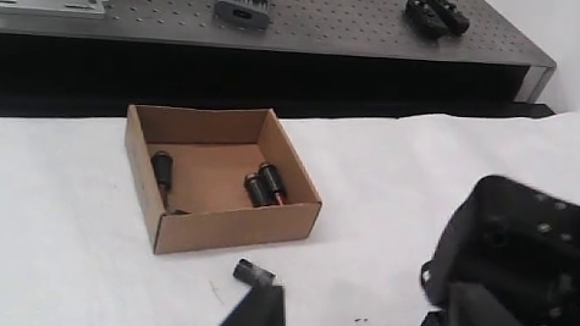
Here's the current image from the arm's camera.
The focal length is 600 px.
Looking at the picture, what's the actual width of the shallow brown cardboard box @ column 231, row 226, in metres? 0.159 m
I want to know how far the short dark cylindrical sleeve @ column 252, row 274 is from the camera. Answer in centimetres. 52.6 cm
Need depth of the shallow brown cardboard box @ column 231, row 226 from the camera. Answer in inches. 20.9 in
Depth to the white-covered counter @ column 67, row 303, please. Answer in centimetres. 46.1 cm
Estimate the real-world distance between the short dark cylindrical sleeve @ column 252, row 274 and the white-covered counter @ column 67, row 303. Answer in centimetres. 14.3 cm
